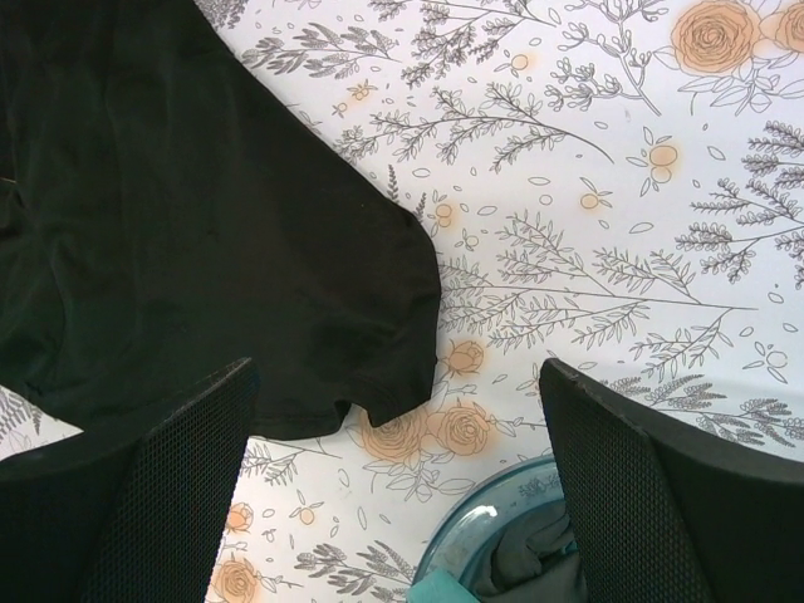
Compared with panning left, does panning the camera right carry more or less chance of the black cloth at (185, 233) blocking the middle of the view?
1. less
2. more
1. less
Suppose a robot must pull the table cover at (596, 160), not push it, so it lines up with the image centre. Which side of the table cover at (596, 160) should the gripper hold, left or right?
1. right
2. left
2. left
